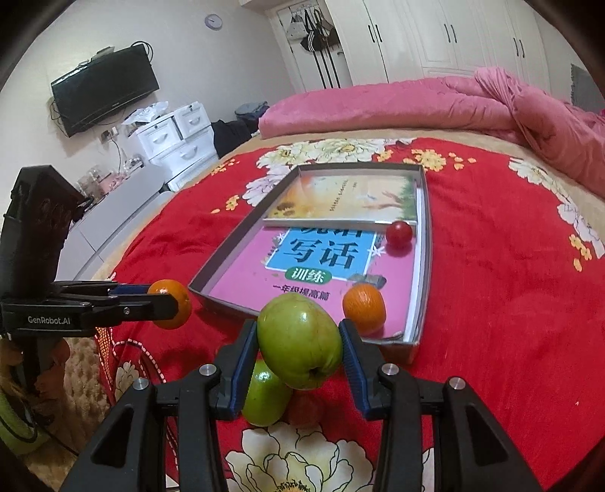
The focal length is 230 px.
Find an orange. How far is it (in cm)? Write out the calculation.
Pixel: (364, 308)
Edge pixels: (349, 289), (382, 326)
Span in the image = sqrt((382 - 349)**2 + (326 - 289)**2) = 50 px
Real span ~ 3.7 cm
Distance from the camera = focal length * real span / span in the image = 230 * 3.7 / 50 = 17.0 cm
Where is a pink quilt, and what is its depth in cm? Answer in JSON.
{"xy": [358, 105], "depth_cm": 60.1}
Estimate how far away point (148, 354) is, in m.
0.219
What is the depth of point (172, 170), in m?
1.213
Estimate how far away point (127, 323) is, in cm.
26.3
